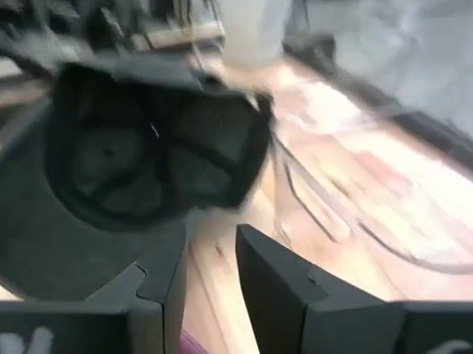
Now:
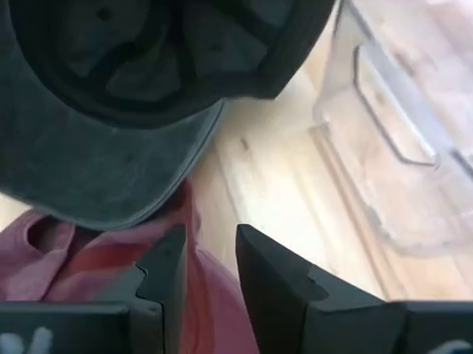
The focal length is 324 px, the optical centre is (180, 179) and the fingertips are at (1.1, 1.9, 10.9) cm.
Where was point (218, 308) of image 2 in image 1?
out of view
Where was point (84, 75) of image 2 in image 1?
[89, 195]
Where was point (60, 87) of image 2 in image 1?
[68, 201]
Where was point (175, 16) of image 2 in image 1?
[160, 156]
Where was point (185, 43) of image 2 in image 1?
[168, 175]
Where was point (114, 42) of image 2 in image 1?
[113, 172]
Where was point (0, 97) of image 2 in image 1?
[22, 204]
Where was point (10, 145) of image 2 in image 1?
[21, 243]
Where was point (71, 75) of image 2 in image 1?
[79, 194]
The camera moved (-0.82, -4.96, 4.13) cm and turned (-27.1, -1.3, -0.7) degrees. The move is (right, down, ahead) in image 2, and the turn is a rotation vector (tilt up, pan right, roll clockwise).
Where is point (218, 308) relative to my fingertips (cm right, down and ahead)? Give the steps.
Same point in image 1: out of view, so can't triangulate
Estimated depth ≈ 20.5 cm
Right of the camera = (x - centre x) * depth / focal length = (218 - 180) * 20.5 / 324 = 2.4 cm
Down from the camera = (y - centre y) * depth / focal length = (308 - 179) * 20.5 / 324 = 8.2 cm
From the fingertips = (right, down, depth) - fingertips = (2.4, 8.2, 20.5) - (1.1, 1.9, 10.9) = (1.3, 6.3, 9.6) cm
Between the fingers? no
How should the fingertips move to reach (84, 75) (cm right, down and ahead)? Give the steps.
Same point in image 1: (89, 195)
Lens distortion: small
Without the rotation = (89, 195) rotated by (27.1, 1.3, 0.7) degrees = (89, 32)
Parallax in y = 32 - 75 = -43 px
Pixels from centre = 32 - 179 = -147 px
Depth = (focal length * move down - pixels from centre * move ahead) / parallax = (324 * (-4.96) - (-147) * 4.13) / (-43) = (-1607.04 - (-607.11)) / (-43) = -999.93 / (-43) = 23.3 cm
Right of the camera = (x - centre x) * depth / focal length = (84 - 180) * 23.3 / 324 = -6.9 cm
Down from the camera = (y - centre y) * depth / focal length = (75 - 179) * 23.3 / 324 = -7.5 cm
From the fingertips = (right, down, depth) - fingertips = (-6.9, -7.5, 23.3) - (1.1, 1.9, 10.9) = (-8.0, -9.4, 12.4) cm
Between the fingers? no
